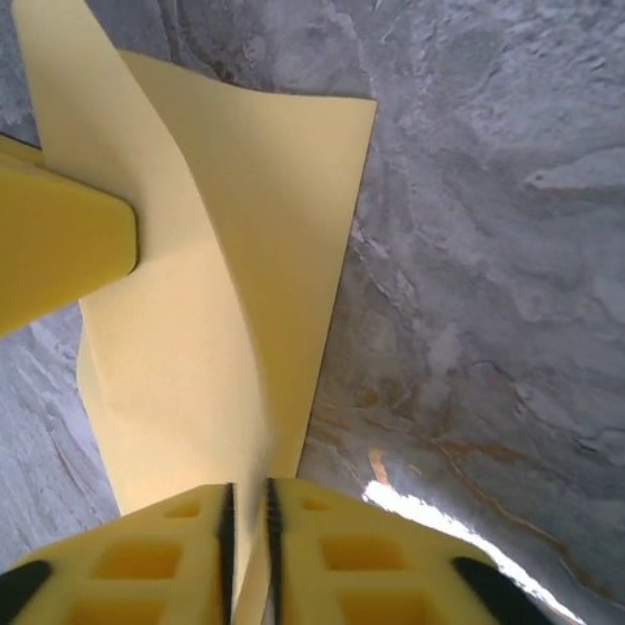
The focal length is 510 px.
| gap fingertips the paper at pixel (239,180) | 6.9 cm |
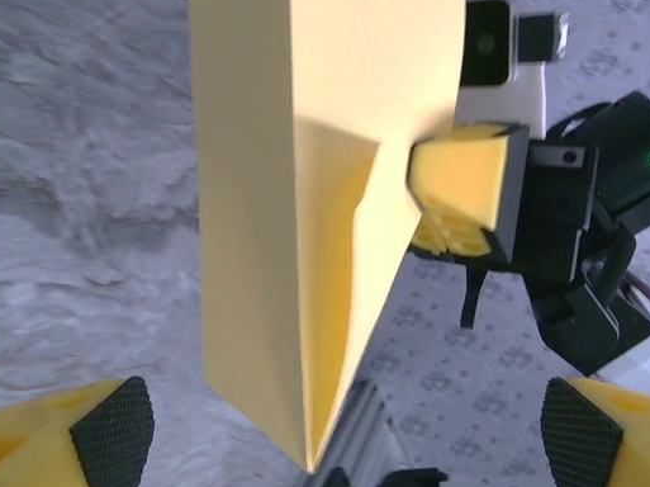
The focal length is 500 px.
| gap fingertips the paper at pixel (326,15) | 9.6 cm |
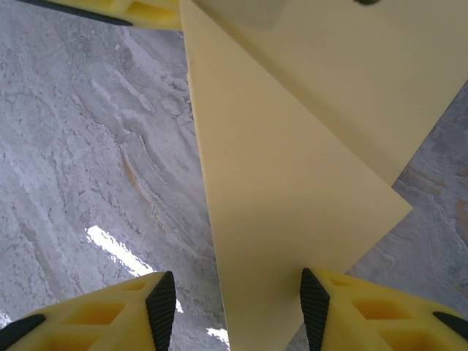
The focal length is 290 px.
| gap fingertips the paper at pixel (296,204) | 3.8 cm |
